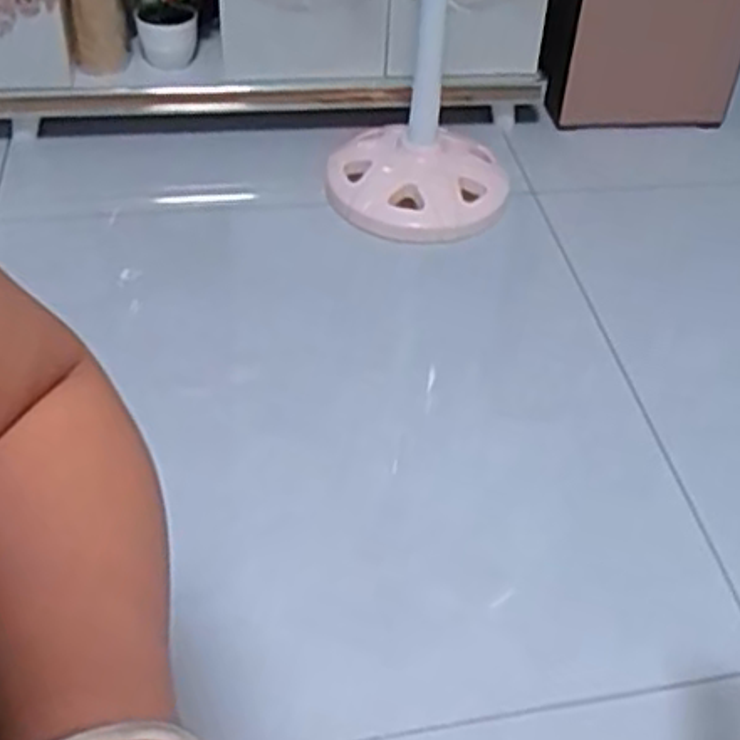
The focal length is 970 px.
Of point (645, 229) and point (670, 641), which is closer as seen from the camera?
point (670, 641)

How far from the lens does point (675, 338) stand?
4.534 ft

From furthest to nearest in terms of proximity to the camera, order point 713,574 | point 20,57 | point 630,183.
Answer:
point 630,183, point 20,57, point 713,574

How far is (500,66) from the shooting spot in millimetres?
1496

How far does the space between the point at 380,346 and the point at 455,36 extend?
50.5cm

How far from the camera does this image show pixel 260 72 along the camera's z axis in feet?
4.770

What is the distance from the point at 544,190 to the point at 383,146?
286 mm

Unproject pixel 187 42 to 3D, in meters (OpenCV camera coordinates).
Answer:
(-0.280, -0.502, 1.466)

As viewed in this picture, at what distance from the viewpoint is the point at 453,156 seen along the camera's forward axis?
1415 millimetres

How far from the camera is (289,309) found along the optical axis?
1586 millimetres

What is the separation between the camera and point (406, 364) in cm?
158.1

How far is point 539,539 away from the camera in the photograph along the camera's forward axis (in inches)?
56.60

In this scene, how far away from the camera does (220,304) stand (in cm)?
158.3

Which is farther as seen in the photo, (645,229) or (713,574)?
(645,229)

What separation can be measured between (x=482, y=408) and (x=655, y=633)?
0.526 m

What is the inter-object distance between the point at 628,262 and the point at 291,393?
57.7 centimetres

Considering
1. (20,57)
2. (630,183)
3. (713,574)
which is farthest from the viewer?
(630,183)

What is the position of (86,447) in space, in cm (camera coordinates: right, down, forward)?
(-9.5, 2.4, 34.4)

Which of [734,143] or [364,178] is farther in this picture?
[734,143]

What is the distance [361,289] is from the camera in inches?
61.86

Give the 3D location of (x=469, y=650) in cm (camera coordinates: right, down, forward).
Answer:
(14.7, 40.0, 147.3)

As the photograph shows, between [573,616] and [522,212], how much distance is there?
0.592 metres

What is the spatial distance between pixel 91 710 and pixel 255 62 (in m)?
1.316
